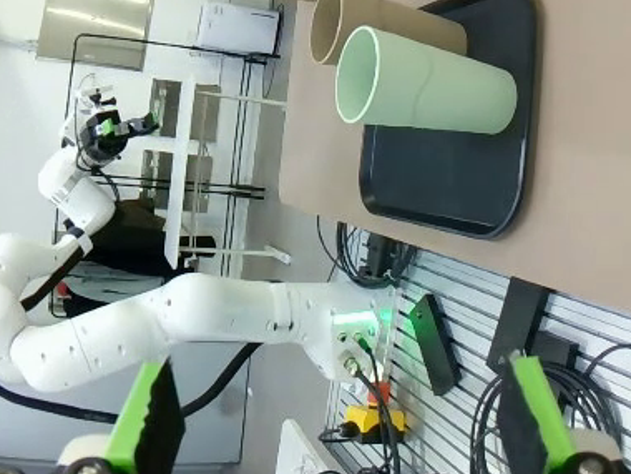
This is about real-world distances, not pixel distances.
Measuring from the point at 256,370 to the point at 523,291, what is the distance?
3.802 metres

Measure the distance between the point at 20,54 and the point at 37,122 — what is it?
534 mm

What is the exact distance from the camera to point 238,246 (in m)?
4.559

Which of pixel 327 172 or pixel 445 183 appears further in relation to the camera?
pixel 327 172

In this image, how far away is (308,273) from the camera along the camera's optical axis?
342.5 centimetres

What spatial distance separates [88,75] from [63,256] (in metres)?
3.386

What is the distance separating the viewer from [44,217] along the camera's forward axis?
413.1 cm

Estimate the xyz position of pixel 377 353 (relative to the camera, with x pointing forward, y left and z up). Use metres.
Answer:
(1.034, -0.110, -0.206)

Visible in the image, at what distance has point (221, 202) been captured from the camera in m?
4.494

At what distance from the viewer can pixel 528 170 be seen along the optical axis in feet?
1.721

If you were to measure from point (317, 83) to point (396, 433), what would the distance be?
24.48 inches

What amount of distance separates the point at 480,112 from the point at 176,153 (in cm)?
334.1

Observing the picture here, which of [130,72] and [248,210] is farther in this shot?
[248,210]

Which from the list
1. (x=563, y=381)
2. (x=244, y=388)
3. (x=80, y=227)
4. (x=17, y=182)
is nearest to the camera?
(x=563, y=381)

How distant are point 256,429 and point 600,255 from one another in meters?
4.167

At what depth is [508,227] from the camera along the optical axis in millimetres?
539

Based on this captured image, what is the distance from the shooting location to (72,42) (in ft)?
13.116

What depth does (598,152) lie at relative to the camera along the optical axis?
444mm

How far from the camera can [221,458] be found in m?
4.684

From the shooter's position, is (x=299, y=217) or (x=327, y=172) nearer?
(x=327, y=172)

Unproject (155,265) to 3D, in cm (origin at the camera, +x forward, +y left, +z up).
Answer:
(418.6, 115.3, -21.0)

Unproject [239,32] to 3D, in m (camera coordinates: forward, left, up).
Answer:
(4.221, 0.561, 1.515)

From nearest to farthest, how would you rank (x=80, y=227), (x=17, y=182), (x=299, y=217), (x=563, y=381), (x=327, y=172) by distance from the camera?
(x=563, y=381), (x=327, y=172), (x=80, y=227), (x=299, y=217), (x=17, y=182)
